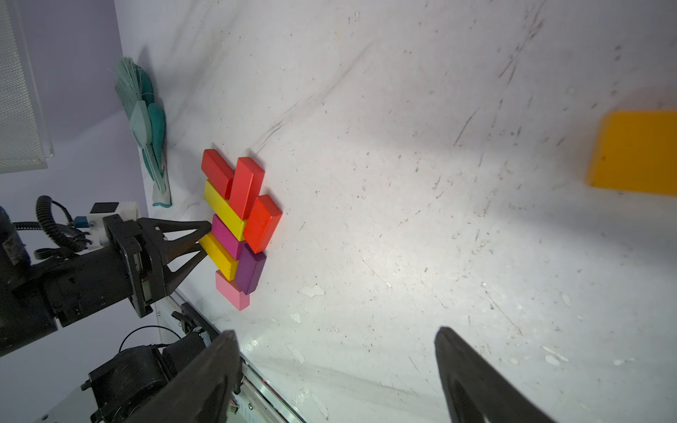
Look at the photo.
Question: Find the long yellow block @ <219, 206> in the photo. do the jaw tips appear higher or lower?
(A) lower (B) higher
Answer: (A) lower

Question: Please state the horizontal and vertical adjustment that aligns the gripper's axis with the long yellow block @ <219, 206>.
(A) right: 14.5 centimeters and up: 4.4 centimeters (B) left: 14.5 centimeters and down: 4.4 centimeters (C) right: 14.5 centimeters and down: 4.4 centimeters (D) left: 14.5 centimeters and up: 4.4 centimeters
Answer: (B) left: 14.5 centimeters and down: 4.4 centimeters

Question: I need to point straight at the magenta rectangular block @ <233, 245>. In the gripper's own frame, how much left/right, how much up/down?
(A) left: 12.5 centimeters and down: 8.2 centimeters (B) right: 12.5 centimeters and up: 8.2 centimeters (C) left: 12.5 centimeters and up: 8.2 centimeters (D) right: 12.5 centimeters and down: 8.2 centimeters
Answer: (A) left: 12.5 centimeters and down: 8.2 centimeters

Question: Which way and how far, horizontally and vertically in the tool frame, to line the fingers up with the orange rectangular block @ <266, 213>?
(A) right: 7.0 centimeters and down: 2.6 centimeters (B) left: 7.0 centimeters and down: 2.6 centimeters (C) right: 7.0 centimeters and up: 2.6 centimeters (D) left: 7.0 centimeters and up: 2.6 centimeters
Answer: (B) left: 7.0 centimeters and down: 2.6 centimeters

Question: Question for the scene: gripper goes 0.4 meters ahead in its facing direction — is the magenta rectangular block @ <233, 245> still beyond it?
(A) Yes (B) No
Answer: (B) No

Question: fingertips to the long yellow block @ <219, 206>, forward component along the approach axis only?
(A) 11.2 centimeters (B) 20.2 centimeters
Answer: (B) 20.2 centimeters

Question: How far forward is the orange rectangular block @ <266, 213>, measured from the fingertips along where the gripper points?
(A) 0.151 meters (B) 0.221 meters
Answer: (A) 0.151 meters

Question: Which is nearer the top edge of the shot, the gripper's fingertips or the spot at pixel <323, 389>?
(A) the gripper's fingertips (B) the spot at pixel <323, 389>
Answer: (A) the gripper's fingertips

